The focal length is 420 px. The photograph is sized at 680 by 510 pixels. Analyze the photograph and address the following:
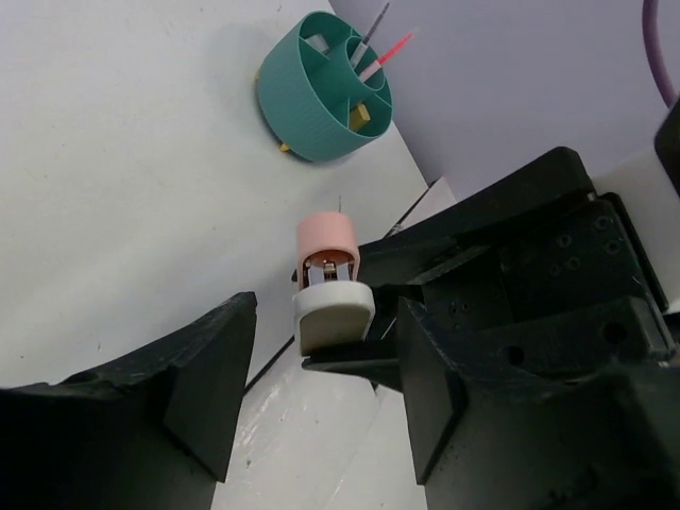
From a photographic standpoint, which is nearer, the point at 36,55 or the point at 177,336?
the point at 177,336

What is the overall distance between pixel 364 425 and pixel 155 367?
0.438 m

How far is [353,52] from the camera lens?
17.85 inches

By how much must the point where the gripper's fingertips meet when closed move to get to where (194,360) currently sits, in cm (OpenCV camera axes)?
(-2.6, 0.6, -5.8)

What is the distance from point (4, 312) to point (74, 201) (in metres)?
0.094

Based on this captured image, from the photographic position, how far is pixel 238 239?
0.419 m

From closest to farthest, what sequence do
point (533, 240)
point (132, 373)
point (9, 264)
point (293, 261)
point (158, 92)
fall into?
1. point (132, 373)
2. point (533, 240)
3. point (9, 264)
4. point (158, 92)
5. point (293, 261)

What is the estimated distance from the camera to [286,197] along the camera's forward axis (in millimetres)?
478

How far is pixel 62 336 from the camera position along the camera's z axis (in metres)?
0.294

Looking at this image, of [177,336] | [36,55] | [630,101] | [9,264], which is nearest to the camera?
[177,336]

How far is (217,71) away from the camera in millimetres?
450

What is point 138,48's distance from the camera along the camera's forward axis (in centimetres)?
39.0

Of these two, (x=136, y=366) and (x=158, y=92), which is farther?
(x=158, y=92)

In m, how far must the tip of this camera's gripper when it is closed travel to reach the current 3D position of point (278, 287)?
0.298

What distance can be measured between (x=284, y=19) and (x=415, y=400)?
57.3 centimetres

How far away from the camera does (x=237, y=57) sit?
475 millimetres

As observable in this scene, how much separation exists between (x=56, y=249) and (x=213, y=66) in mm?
257

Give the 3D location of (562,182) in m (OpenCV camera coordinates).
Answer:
(0.084, -0.029, 0.157)

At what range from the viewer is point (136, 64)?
385 mm

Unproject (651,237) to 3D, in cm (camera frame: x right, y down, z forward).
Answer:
(11.4, -0.8, 15.1)

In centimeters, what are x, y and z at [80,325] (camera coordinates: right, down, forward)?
(-19.1, 4.9, 30.3)

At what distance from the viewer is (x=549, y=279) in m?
0.169

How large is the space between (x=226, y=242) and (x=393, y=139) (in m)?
0.373

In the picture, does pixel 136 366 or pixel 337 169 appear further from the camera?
pixel 337 169

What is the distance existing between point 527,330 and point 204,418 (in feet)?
0.370

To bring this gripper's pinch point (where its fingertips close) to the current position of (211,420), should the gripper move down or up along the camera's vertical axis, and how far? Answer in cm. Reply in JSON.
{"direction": "down", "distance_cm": 2.3}

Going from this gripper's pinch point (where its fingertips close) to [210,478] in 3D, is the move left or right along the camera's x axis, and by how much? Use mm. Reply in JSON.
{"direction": "left", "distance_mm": 26}
